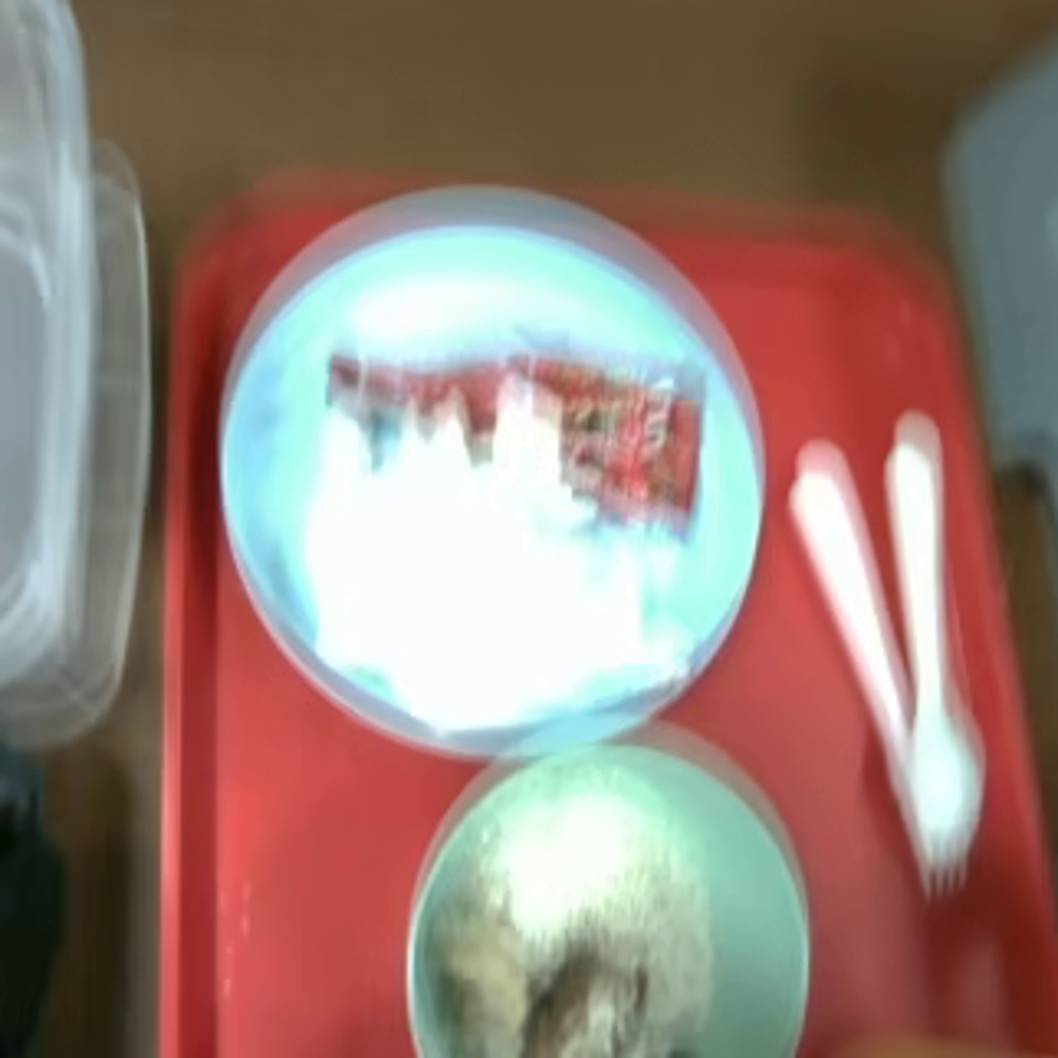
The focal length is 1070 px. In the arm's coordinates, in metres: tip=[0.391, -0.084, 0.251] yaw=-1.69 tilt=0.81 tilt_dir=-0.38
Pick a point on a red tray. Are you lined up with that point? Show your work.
Red tray: at (310, 806)
Where the gripper would land if it went straight down: (343, 828)
Gap right in the image ≈ -0.011 m
Gap up in the image ≈ 0.006 m
Image right, in the arm's axes = (cos(yaw), sin(yaw)) = (cos(-1.69), sin(-1.69)) = (-0.119, -0.993)
Image up, in the arm's axes = (-sin(yaw), cos(yaw)) = (0.993, -0.119)
Move = gap right × image right + gap up × image up = -0.011 × (-0.119, -0.993) + 0.006 × (0.993, -0.119) = (0.007, 0.010) m
Goal = tip + move = (0.391, -0.084) + (0.007, 0.010) = (0.398, -0.074) m
Length of the move = √(0.007² + 0.010²) = 0.012 m
Lined up (within 0.02 m)? 0.012 < 0.02, so yes
